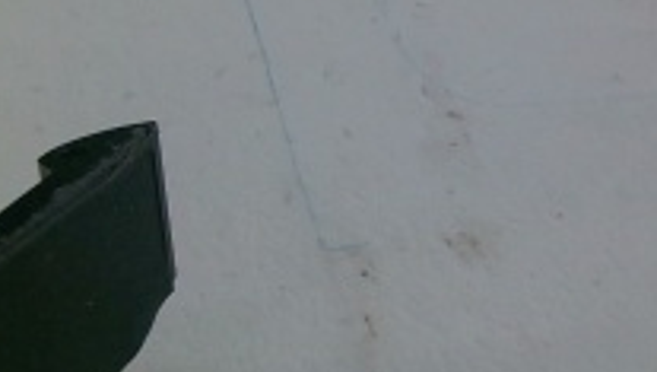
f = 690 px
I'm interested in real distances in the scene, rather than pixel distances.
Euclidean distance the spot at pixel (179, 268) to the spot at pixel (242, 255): 0.6 inches.
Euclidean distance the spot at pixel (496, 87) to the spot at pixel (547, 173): 1.7 inches.
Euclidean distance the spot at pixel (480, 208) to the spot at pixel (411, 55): 2.9 inches.
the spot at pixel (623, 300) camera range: 7.9 inches.
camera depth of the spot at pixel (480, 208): 8.4 inches.
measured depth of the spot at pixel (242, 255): 7.5 inches.
